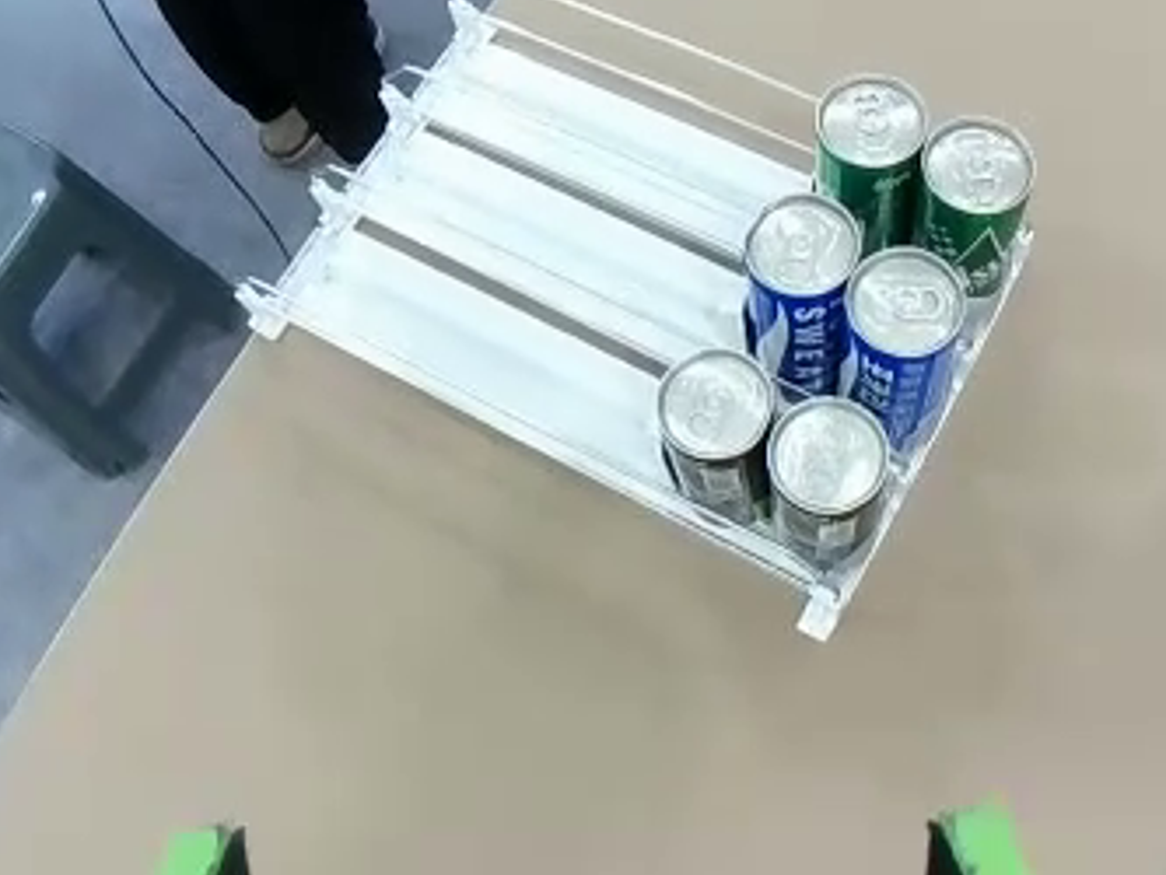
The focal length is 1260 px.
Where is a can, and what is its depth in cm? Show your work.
Position in the image: (852, 320)
Edge pixels: (854, 346), (955, 350)
Size in the image = √((955 − 854)² + (350 − 346)²) = 101 px
Actual size ≈ 4.4 cm
Depth = focal length × actual size / size in the image = 1260 × 4.4 / 101 = 54.9 cm
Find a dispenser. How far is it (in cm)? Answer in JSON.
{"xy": [502, 232], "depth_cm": 72.1}
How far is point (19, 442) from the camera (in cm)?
175.9
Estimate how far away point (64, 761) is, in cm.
66.3
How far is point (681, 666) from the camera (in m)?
0.630
